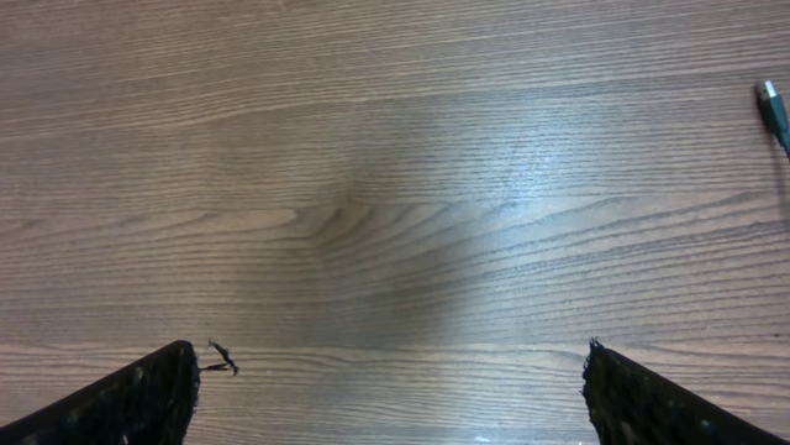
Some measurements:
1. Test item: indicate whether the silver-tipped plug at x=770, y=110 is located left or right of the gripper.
Right.
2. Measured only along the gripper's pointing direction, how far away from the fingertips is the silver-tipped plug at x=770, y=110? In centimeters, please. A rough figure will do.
24 cm.
